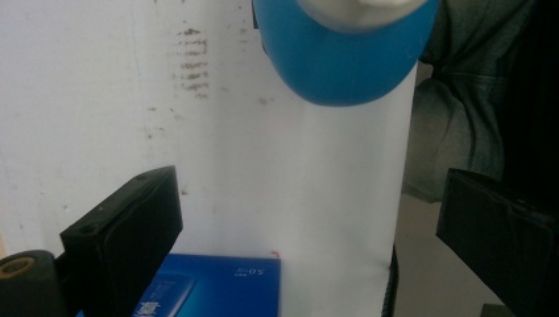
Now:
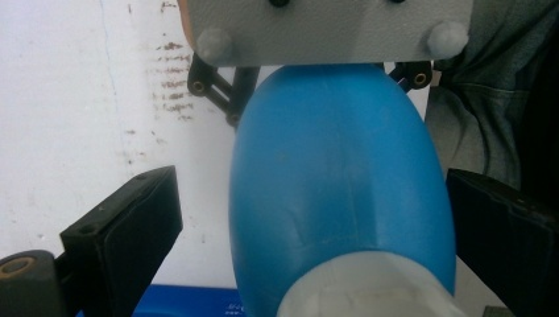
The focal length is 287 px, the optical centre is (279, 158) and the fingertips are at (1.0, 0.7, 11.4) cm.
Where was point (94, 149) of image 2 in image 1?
[118, 125]
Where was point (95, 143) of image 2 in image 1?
[119, 119]
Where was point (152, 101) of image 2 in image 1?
[172, 80]
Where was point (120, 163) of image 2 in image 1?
[141, 137]
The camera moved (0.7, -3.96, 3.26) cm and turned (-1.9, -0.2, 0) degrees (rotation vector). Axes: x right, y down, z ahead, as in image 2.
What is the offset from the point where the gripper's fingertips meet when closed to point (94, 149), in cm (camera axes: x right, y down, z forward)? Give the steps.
Match in image 1: (118, 125)
Lens distortion: small
Corrected for the turn = (118, 125) rotated by (1.9, 0.2, 0) degrees = (119, 115)
Disparity in y = 115 - 149 = -34 px
Pixels from centre = 115 - 158 = -43 px
Depth = (focal length * move down - pixels from centre * move ahead) / disparity = (287 * (-3.96) - (-43) * 3.26) / (-34) = (-1136.52 - (-140.18)) / (-34) = -996.34 / (-34) = 29.3 cm
Right of the camera: about -19.1 cm
Down from the camera: about -0.9 cm
From the fingertips = (right, down, depth) - fingertips = (-19.1, -0.9, 29.3) - (1.0, 0.7, 11.4) = (-20.1, -1.6, 17.9) cm
Between the fingers? no
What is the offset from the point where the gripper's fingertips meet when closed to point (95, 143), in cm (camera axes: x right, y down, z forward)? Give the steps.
Match in image 1: (119, 119)
Lens distortion: small
Corrected for the turn = (119, 119) rotated by (1.9, 0.2, 0) degrees = (120, 109)
Disparity in y = 109 - 143 = -34 px
Pixels from centre = 109 - 158 = -49 px
Depth = (focal length * move down - pixels from centre * move ahead) / disparity = (287 * (-3.96) - (-49) * 3.26) / (-34) = (-1136.52 - (-159.74)) / (-34) = -976.78 / (-34) = 28.7 cm
Right of the camera: about -18.6 cm
Down from the camera: about -1.6 cm
From the fingertips = (right, down, depth) - fingertips = (-18.6, -1.6, 28.7) - (1.0, 0.7, 11.4) = (-19.6, -2.3, 17.3) cm
Between the fingers? no
